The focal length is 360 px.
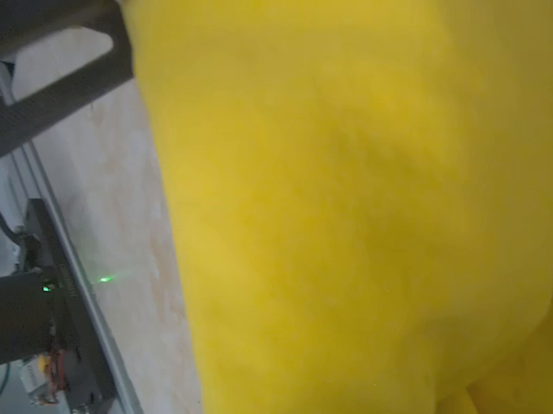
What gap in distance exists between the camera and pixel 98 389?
27.2 cm

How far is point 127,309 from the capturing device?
0.859 ft

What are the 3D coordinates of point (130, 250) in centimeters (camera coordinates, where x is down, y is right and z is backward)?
(2.7, -9.5, -25.4)

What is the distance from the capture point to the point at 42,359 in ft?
1.093

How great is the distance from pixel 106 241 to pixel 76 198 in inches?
2.48

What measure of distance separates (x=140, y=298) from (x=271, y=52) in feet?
0.734

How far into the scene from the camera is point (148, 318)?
24.1 centimetres

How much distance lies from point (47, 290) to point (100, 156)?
0.119 metres

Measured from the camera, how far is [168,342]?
0.737ft

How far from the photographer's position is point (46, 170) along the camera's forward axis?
1.205 ft

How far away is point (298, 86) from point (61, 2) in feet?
0.143

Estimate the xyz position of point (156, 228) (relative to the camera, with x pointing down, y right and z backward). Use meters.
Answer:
(0.012, -0.070, -0.227)

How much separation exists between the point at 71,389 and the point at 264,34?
340 millimetres

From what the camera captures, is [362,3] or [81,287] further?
[81,287]

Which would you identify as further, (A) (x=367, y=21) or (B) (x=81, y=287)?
(B) (x=81, y=287)

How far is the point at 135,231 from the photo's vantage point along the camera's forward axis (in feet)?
0.810

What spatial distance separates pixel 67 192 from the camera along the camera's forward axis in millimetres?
332

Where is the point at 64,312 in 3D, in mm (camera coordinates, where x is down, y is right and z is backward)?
(78, -165, -308)

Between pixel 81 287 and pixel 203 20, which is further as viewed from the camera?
pixel 81 287

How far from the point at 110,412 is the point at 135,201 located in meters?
0.154

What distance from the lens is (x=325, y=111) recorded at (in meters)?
0.054
